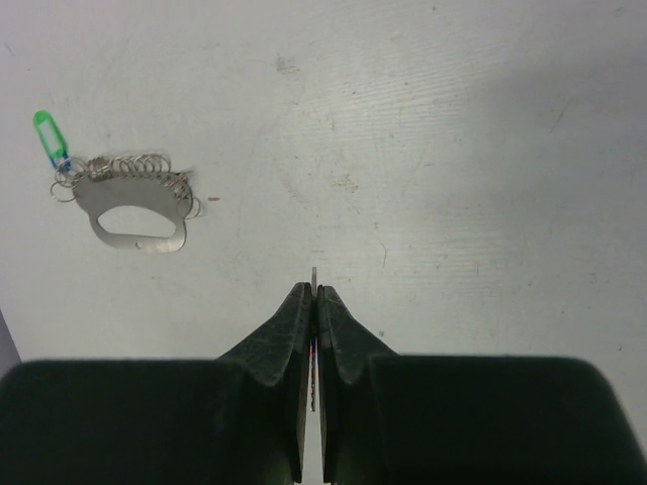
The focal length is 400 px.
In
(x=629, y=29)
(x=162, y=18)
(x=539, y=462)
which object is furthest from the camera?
(x=162, y=18)

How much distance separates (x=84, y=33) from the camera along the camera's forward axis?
1.136 feet

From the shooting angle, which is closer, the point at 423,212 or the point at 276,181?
the point at 423,212

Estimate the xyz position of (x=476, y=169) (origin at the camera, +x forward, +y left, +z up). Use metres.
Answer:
(0.268, -0.105, 0.049)

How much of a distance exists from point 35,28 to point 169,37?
0.151m

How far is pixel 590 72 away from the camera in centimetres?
22.9

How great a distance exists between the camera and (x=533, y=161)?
25.4 cm

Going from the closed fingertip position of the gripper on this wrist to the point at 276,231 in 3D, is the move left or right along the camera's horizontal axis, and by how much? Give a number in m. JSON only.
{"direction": "left", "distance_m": 0.035}

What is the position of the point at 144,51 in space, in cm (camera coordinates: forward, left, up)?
(33.0, 14.9, 15.9)

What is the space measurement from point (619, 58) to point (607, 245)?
11.2cm

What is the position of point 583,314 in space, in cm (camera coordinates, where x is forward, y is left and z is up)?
(27.2, -18.1, -5.1)

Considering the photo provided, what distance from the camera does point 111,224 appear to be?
0.408m

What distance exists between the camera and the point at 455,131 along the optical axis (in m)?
0.265

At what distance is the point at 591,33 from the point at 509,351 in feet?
0.706

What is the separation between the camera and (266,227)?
342mm

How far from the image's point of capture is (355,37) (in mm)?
269

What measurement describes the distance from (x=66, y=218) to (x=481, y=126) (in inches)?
16.63

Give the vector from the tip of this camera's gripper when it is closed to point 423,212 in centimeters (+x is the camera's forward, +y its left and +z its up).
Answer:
(14.1, -7.7, 3.9)

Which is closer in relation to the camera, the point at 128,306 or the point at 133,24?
the point at 133,24

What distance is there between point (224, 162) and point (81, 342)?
330 millimetres

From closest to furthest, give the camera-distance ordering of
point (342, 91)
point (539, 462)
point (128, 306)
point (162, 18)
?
point (539, 462), point (342, 91), point (162, 18), point (128, 306)

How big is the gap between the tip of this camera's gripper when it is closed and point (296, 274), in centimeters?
19.8

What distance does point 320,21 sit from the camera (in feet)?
0.897

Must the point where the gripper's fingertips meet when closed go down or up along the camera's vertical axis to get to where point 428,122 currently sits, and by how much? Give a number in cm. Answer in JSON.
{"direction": "up", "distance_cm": 9.9}

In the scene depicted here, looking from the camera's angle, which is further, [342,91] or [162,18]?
[162,18]

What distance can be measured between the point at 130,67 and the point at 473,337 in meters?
0.362

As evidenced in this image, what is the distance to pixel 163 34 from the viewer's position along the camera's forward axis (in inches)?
12.56
